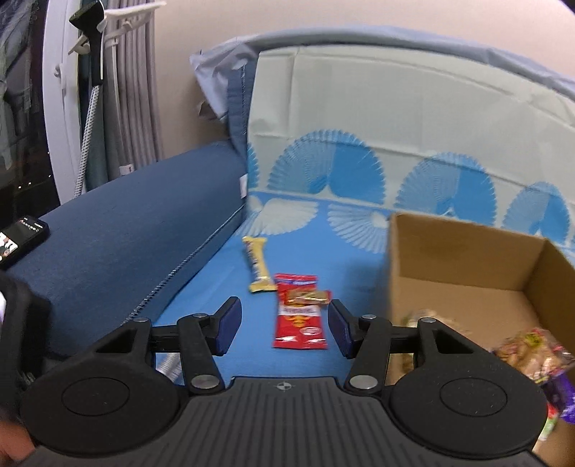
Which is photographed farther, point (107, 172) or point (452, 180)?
point (107, 172)

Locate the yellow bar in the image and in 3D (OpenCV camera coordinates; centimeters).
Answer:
(258, 264), at (-4.2, 3.7, 41.8)

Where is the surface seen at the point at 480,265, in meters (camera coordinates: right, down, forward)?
(0.294, 0.037, 0.325)

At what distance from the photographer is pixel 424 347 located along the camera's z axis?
67 mm

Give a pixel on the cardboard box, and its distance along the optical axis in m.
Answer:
[464,248], 0.323 m

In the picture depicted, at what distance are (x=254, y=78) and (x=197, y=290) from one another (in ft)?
1.683

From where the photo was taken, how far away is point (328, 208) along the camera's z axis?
24.37 inches

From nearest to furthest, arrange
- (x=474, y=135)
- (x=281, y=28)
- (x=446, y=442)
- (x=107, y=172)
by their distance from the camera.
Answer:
(x=446, y=442) < (x=474, y=135) < (x=281, y=28) < (x=107, y=172)

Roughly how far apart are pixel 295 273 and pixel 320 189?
0.844 feet

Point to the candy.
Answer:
(309, 296)

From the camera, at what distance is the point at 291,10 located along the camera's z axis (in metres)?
0.587

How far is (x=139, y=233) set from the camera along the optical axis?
1.048 ft

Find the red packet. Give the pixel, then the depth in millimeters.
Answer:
[300, 316], 348 millimeters

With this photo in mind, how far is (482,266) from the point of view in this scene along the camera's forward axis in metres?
0.324

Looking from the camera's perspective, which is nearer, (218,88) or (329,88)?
(329,88)

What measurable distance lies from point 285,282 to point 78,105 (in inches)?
33.92

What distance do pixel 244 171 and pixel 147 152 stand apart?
51.5cm

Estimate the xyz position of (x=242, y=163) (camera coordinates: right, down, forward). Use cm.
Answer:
(-10.1, -18.3, 61.2)

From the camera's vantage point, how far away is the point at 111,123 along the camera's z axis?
2.066 ft

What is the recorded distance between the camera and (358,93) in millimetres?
533

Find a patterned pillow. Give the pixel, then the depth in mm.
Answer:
(395, 126), 532 mm

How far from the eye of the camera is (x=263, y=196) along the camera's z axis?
0.657 m
